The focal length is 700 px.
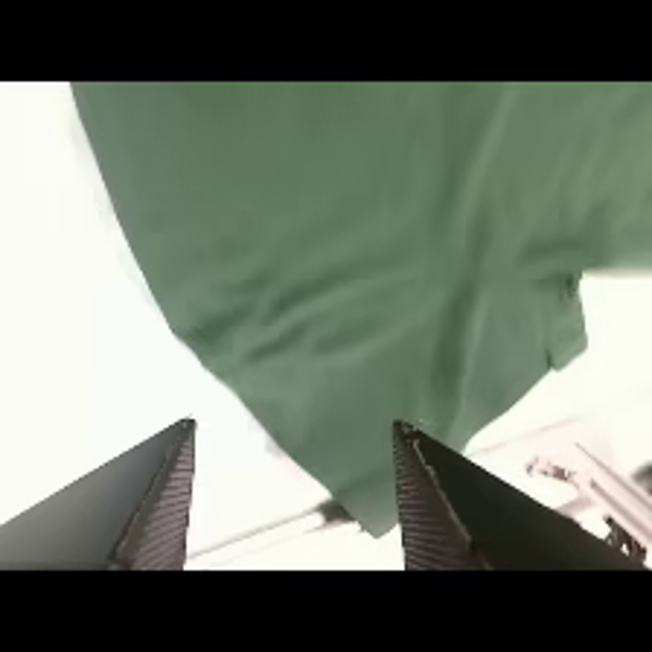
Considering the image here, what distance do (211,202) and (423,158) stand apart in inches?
3.51

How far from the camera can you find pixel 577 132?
30.8 cm

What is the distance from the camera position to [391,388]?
1.127ft

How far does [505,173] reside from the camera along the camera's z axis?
0.298 m

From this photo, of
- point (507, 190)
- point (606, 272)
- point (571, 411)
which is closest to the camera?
point (507, 190)

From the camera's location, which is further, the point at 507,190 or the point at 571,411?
the point at 571,411

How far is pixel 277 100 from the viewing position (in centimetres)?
22.0

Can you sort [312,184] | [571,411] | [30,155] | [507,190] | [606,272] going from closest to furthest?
[30,155]
[312,184]
[507,190]
[606,272]
[571,411]

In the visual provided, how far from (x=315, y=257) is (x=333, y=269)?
0.038ft

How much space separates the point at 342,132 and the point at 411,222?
0.059 m

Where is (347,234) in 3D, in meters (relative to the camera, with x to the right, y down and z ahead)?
(0.017, -0.040, 0.269)

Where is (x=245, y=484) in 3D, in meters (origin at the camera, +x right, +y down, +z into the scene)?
(-0.027, 0.069, 0.329)

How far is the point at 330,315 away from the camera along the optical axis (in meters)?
0.290

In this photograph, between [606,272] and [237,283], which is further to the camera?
[606,272]

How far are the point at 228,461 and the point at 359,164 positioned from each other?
0.142 m

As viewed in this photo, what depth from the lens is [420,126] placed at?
0.258 meters

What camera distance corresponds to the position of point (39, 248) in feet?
0.676

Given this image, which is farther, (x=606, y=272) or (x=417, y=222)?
(x=606, y=272)

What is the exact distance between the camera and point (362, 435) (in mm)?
355

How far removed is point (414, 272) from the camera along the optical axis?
30.3 centimetres

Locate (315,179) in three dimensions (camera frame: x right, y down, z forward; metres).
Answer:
(0.004, -0.056, 0.245)

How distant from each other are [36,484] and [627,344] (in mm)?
377

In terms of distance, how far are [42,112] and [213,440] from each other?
156mm
